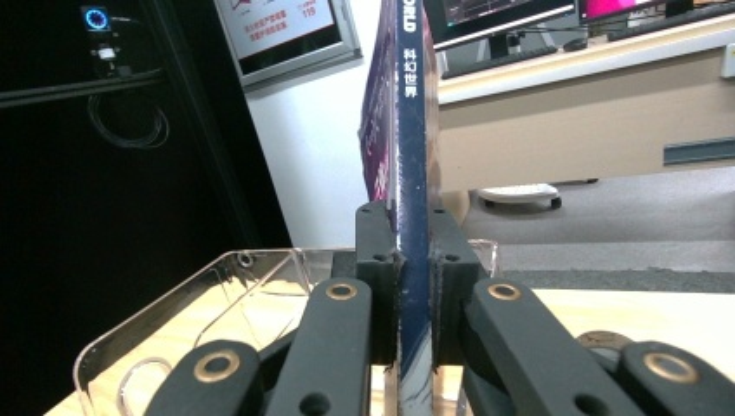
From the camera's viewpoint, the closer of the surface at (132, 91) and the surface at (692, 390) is the surface at (692, 390).
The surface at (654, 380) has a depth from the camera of 5 centimetres.
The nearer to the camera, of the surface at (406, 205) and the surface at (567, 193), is the surface at (406, 205).
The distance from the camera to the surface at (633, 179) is 196 centimetres.
